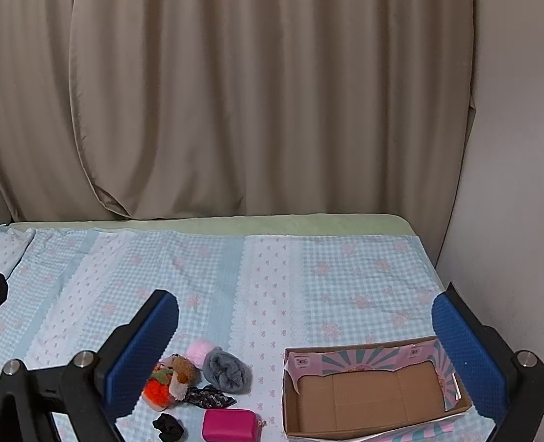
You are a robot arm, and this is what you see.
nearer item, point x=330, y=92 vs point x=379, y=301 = point x=379, y=301
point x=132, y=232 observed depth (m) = 1.040
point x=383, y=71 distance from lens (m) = 0.836
